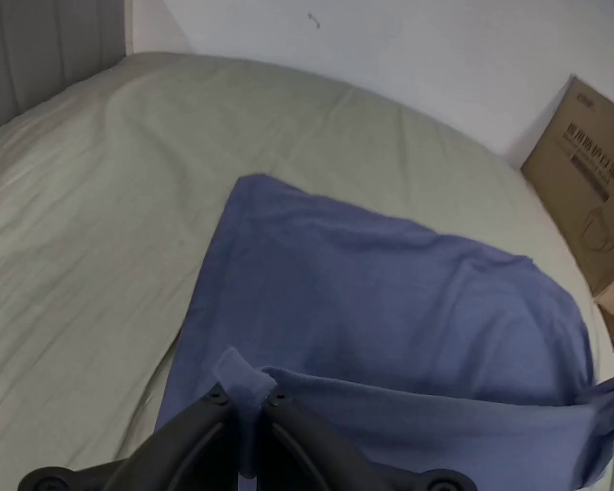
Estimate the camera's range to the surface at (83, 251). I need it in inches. 7.0 in.
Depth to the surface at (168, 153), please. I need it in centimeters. 29.1 cm.
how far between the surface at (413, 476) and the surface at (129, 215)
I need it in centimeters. 27.1 cm.
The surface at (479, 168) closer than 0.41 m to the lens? No.
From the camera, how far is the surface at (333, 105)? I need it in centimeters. 55.0 cm.
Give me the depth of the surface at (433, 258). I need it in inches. 11.7 in.
